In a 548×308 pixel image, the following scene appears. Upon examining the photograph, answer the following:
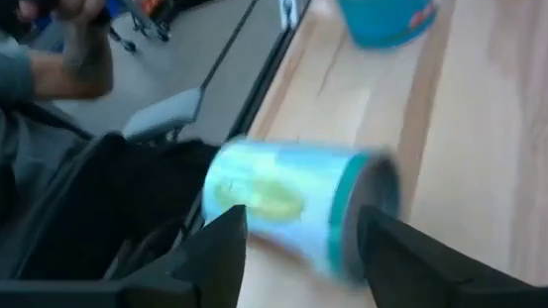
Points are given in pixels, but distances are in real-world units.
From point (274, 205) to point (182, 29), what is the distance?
2568mm

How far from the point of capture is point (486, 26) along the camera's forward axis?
20.9cm

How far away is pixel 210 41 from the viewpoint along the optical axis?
2051 millimetres

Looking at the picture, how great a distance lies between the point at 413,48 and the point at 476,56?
4.4 centimetres

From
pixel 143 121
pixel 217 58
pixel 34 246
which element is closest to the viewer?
pixel 34 246

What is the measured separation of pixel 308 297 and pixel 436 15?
8.52 inches

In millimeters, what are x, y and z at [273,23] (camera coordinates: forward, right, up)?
(361, -1, 144)

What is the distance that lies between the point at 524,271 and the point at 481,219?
27 millimetres

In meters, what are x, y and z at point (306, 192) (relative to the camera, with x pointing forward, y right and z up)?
(0.121, 0.012, -0.015)

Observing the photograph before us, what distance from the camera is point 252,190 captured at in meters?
0.137

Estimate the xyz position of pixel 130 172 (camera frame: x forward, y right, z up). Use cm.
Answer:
(57.5, -25.7, -3.4)

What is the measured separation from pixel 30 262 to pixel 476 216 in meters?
0.585

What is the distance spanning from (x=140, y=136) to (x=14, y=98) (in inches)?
9.07

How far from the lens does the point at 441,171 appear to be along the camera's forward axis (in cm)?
17.0

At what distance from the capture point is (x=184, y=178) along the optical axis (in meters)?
0.530

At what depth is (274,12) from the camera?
0.366 meters

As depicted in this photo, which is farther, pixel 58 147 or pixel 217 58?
pixel 217 58

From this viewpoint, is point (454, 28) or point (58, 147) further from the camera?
point (58, 147)

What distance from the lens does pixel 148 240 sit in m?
0.220

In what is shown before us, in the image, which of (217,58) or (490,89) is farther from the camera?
(217,58)

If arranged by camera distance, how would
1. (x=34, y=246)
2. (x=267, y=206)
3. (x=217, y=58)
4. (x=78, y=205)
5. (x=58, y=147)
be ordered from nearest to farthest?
(x=267, y=206) → (x=34, y=246) → (x=78, y=205) → (x=58, y=147) → (x=217, y=58)

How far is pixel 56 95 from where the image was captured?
2.132ft

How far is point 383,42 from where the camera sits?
242 mm
